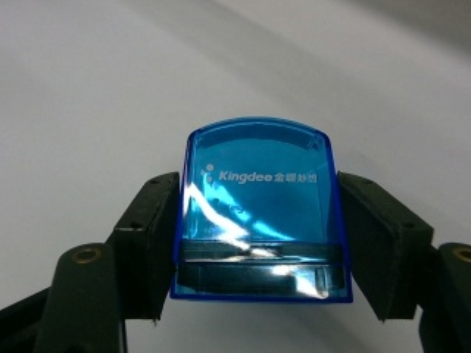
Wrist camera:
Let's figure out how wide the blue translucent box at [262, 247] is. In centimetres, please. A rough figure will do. 4 cm
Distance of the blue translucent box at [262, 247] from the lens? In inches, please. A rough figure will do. 3 in
